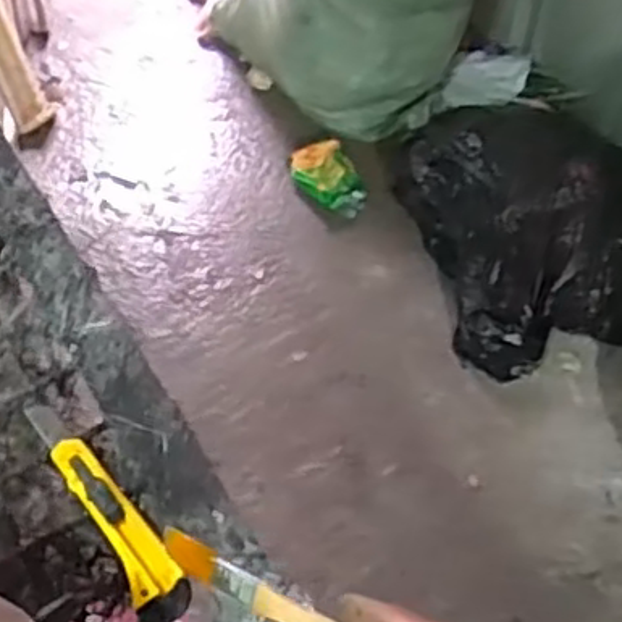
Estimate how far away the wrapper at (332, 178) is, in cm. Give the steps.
Edges: (308, 144), (349, 218)
Actual size ≈ 17.2 cm
Size in pixels = √((349 − 308)² + (218 − 144)²) = 85 px
Focal length ≈ 920 px
Depth = focal length × actual size / size in pixels = 920 × 17.2 / 85 = 186.2 cm
